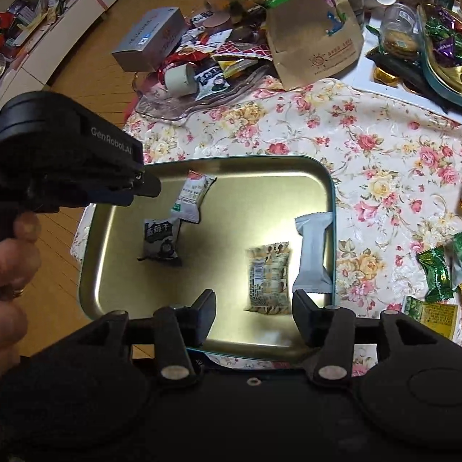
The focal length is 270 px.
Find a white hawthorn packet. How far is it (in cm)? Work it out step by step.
Location: (191, 197)
Edge pixels: (183, 221), (201, 174)
Apparent size = sqrt((201 - 183)**2 + (221 - 174)**2) = 50 px
True size ~ 5.9 cm
Distance from the camera = focal length * true size / apparent size = 270 * 5.9 / 50 = 31.9 cm
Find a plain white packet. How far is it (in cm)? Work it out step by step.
Location: (311, 253)
Edge pixels: (312, 293), (315, 213)
Apparent size = sqrt((315 - 312)**2 + (293 - 213)**2) = 80 px
True size ~ 7.8 cm
Distance from the camera = focal length * true size / apparent size = 270 * 7.8 / 80 = 26.3 cm
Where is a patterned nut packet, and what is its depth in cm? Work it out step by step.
Location: (269, 277)
Edge pixels: (268, 245), (268, 315)
Apparent size = 315 - 245 = 70 px
True size ~ 7.2 cm
Distance from the camera = focal length * true size / apparent size = 270 * 7.2 / 70 = 27.8 cm
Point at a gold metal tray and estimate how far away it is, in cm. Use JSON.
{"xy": [119, 253], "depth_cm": 32.4}
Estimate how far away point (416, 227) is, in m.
0.249
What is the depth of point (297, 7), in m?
0.231
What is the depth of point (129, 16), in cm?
112.1
